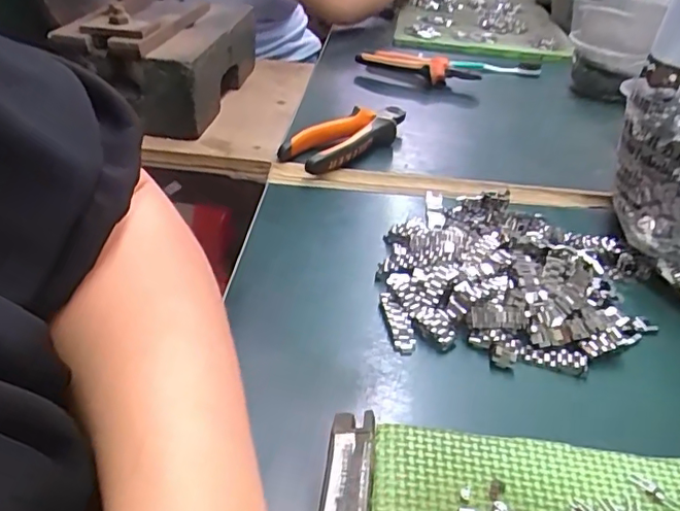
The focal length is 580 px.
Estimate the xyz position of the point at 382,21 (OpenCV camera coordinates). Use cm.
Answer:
(7.9, -43.3, 107.1)

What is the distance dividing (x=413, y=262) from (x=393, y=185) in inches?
5.40

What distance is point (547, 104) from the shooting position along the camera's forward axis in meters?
0.746

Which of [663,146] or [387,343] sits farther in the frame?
[663,146]

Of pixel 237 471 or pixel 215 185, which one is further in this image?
pixel 215 185

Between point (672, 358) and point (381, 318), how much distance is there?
17.9cm

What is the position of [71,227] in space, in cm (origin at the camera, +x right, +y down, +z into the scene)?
(-10.3, -1.1, 22.2)

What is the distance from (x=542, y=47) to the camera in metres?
0.868

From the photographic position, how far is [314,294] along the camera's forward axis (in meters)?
0.376

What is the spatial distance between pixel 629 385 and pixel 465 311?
0.332 feet

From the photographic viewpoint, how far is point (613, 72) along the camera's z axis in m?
0.701

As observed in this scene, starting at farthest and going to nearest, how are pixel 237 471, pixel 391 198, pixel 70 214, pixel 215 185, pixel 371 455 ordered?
pixel 215 185 → pixel 391 198 → pixel 371 455 → pixel 70 214 → pixel 237 471

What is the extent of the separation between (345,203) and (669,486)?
0.304m

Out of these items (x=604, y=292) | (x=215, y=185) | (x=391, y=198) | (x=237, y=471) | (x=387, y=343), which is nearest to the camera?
(x=237, y=471)

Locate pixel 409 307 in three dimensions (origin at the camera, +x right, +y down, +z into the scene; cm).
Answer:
(4.3, 3.2, 35.8)

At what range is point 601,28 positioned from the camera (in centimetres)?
75.9

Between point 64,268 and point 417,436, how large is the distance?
175mm

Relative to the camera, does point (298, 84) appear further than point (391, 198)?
Yes

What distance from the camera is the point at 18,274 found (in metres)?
0.217

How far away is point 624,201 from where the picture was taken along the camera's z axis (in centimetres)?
42.7

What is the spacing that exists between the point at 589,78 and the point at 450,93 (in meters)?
0.178

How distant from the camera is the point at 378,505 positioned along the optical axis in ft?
0.818

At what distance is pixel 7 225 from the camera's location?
0.206 metres
